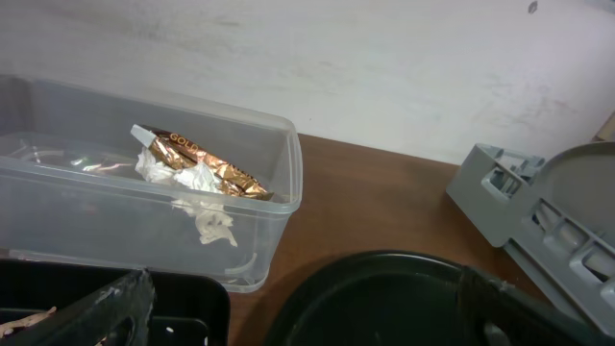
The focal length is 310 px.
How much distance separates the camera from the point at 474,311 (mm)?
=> The range from the camera to the point at 474,311 is 87 mm.
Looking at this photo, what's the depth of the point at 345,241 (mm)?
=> As far as I can tell, the point at 345,241 is 392 mm from the camera.
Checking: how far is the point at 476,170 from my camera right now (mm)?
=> The z-distance from the camera to the point at 476,170 is 534 mm.
